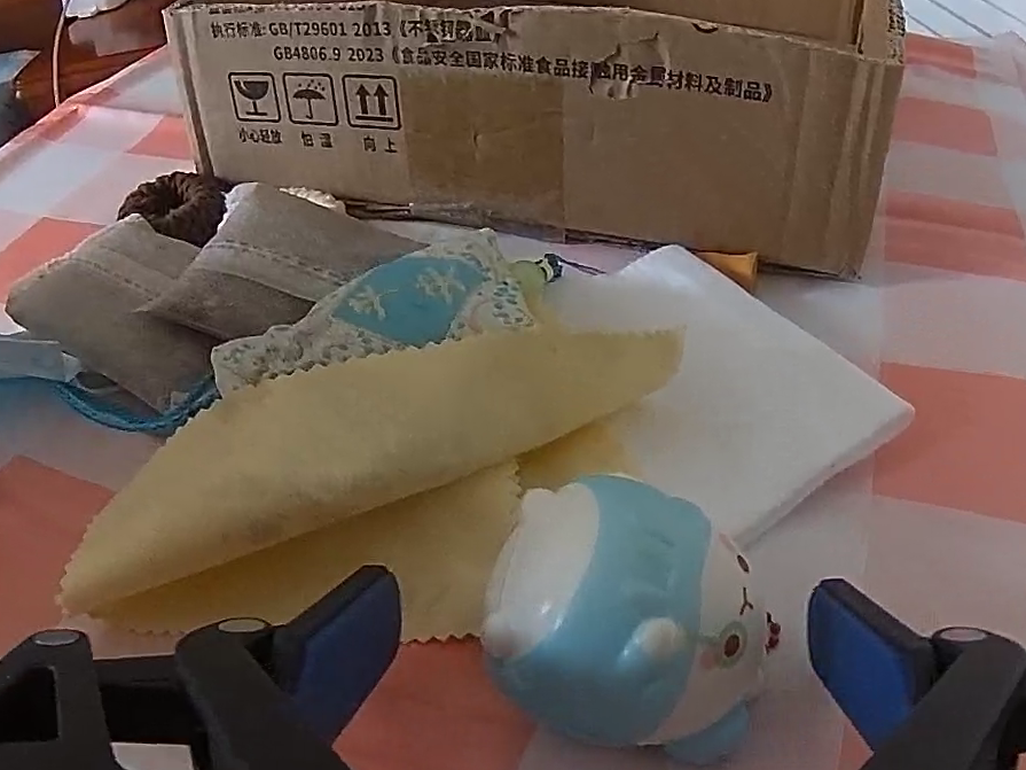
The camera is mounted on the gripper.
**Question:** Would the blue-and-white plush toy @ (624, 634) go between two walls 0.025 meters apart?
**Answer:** No.

